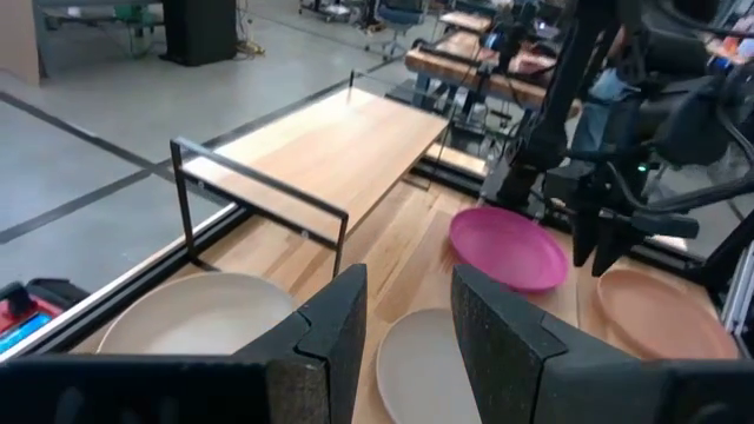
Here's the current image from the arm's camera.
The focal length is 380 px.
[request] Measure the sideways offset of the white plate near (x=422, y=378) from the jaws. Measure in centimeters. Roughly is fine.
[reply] right 4cm
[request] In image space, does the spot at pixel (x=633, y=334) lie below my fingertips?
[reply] yes
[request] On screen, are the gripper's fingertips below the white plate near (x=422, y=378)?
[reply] no
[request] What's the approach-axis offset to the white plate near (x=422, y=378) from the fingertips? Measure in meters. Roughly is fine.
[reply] 0.24m
